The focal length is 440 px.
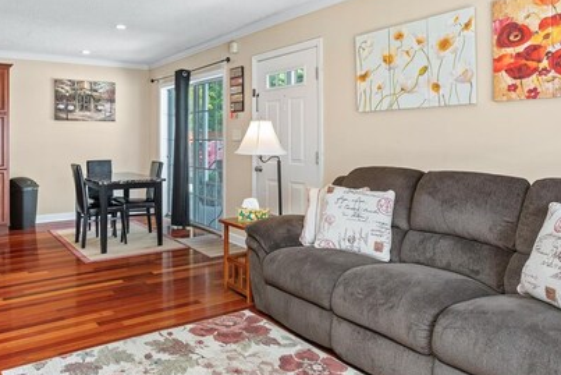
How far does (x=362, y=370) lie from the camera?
2392mm

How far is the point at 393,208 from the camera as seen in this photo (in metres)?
2.84

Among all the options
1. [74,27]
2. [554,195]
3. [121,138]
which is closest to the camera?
[554,195]

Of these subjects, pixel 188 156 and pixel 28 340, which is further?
pixel 188 156

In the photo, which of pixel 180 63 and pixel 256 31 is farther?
pixel 180 63

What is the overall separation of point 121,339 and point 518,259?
2170mm

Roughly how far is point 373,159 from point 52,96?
4908mm

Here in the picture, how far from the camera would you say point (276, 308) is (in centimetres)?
290

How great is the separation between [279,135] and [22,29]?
315 cm

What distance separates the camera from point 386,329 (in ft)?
7.09

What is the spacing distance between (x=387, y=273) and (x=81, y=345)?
1.76 m

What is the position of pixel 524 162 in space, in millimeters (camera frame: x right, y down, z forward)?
(1375, -155, 2689)

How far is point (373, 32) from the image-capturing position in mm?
3367

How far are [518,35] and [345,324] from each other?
1890mm

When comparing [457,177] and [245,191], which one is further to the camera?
[245,191]

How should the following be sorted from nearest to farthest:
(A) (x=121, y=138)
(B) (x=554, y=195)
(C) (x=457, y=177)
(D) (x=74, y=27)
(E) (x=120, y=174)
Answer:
(B) (x=554, y=195), (C) (x=457, y=177), (D) (x=74, y=27), (E) (x=120, y=174), (A) (x=121, y=138)

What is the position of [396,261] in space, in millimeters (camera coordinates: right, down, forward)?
(677, 433, 2782)

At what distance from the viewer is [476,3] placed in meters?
2.80

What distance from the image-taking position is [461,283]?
2.26 metres

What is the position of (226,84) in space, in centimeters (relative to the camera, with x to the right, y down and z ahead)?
(-65, -121, 503)

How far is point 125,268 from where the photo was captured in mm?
3970

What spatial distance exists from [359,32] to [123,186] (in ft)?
9.02

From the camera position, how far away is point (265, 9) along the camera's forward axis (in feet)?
13.3
